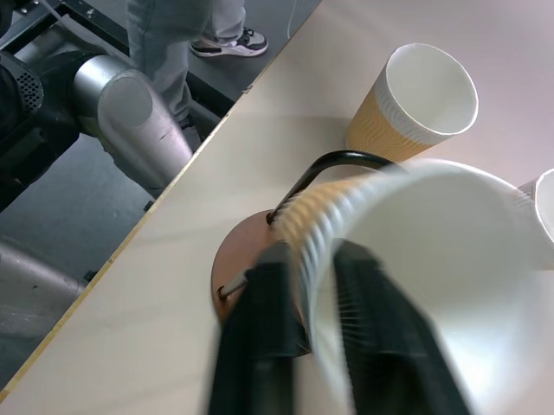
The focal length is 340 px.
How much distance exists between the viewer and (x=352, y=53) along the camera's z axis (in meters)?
0.34

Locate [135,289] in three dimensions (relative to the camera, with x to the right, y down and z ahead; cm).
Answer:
(-9.1, 5.3, 22.2)

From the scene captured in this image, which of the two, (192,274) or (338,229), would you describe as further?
(192,274)

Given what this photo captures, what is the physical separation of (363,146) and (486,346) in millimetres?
183

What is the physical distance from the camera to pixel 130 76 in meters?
0.39

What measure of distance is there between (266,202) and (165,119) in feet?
0.85

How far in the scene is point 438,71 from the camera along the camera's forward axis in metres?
0.25

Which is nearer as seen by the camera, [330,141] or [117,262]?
[117,262]

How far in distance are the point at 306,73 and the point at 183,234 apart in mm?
190

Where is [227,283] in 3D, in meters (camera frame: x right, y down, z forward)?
(-0.032, 0.051, 0.234)

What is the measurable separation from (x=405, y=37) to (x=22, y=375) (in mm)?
445

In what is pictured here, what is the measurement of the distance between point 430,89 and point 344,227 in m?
0.22

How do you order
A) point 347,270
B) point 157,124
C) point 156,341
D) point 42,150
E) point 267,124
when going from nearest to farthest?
point 347,270 → point 156,341 → point 267,124 → point 42,150 → point 157,124

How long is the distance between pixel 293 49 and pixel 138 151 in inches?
9.91

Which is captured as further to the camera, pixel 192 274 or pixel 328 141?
pixel 328 141

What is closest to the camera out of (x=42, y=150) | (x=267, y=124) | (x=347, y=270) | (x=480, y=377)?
(x=347, y=270)

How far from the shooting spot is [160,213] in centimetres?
24.0

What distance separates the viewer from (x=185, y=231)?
0.24 m

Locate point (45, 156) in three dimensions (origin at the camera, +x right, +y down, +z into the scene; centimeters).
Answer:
(-24.8, -5.7, 36.6)

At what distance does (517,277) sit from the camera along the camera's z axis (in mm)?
116

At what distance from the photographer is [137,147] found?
17.79 inches

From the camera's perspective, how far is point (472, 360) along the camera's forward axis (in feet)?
0.39

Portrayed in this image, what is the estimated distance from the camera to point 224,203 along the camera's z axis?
0.840ft
